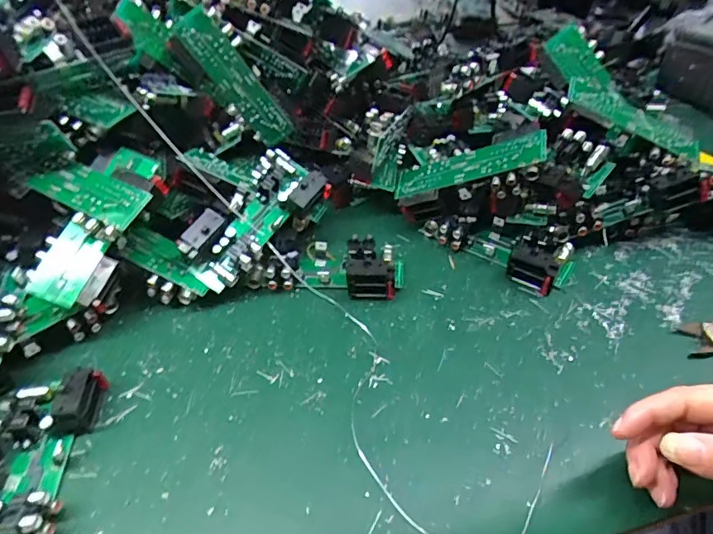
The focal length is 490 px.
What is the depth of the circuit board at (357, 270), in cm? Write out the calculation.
Opposite edges: (298, 270), (404, 269)
True size ≈ 9.7 cm
Size in pixels = sqrt((404 - 298)^2 + (270 - 269)^2) = 106 px
Depth = focal length * true size / size in pixels = 490 * 9.7 / 106 = 44.8 cm
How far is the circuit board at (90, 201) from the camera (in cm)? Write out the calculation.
Opposite edges: (34, 175), (135, 219)
True size ≈ 8.7 cm
Size in pixels = sqrt((135 - 34)^2 + (219 - 175)^2) = 110 px
Depth = focal length * true size / size in pixels = 490 * 8.7 / 110 = 38.8 cm
